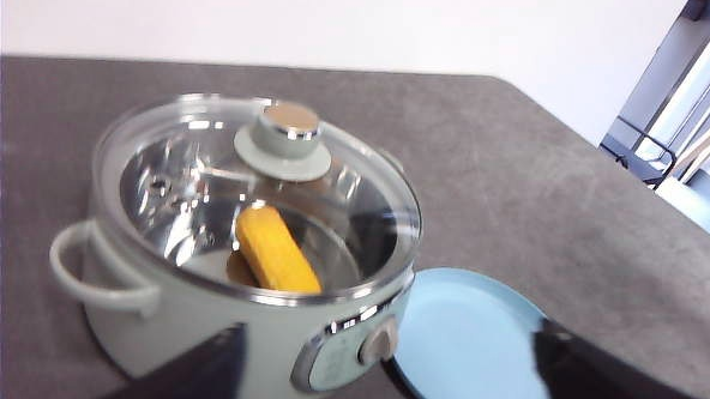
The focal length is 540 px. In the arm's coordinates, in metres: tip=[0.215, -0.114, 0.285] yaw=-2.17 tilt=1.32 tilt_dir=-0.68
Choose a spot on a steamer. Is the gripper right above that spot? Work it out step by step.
Steamer: at (239, 264)
Going straight down, the gripper lands: below the picture
Gap right in the picture ≈ -0.066 m
Gap up in the picture ≈ 0.282 m
Picture right, in the arm's axes = (cos(yaw), sin(yaw)) = (cos(-2.17), sin(-2.17)) = (-0.564, -0.826)
Picture up, in the arm's axes = (-sin(yaw), cos(yaw)) = (0.826, -0.564)
Move = gap right × picture right + gap up × picture up = -0.066 × (-0.564, -0.826) + 0.282 × (0.826, -0.564) = (0.270, -0.105) m
New position = tip + move = (0.215, -0.114) + (0.270, -0.105) = (0.485, -0.219) m
Distance to move = √(0.270² + (-0.105)²) = 0.290 m
Lined up (within 0.02 m)? 0.290 ≥ 0.02, so no
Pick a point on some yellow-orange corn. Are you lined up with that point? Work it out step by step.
Yellow-orange corn: at (280, 248)
Going straight down, the gripper lands: below the picture
Gap right in the picture ≈ -0.035 m
Gap up in the picture ≈ 0.264 m
Picture right, in the arm's axes = (cos(yaw), sin(yaw)) = (cos(-2.17), sin(-2.17)) = (-0.564, -0.826)
Picture up, in the arm's axes = (-sin(yaw), cos(yaw)) = (0.826, -0.564)
Move = gap right × picture right + gap up × picture up = -0.035 × (-0.564, -0.826) + 0.264 × (0.826, -0.564) = (0.238, -0.120) m
New position = tip + move = (0.215, -0.114) + (0.238, -0.120) = (0.453, -0.234) m
Distance to move = √(0.238² + (-0.120)²) = 0.267 m
Lined up (within 0.02 m)? 0.267 ≥ 0.02, so no
